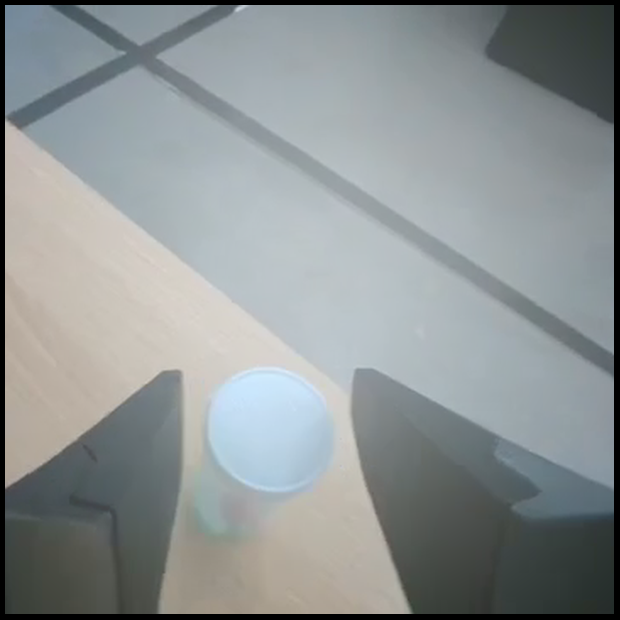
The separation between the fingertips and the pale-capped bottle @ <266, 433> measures 0.7 centimeters.
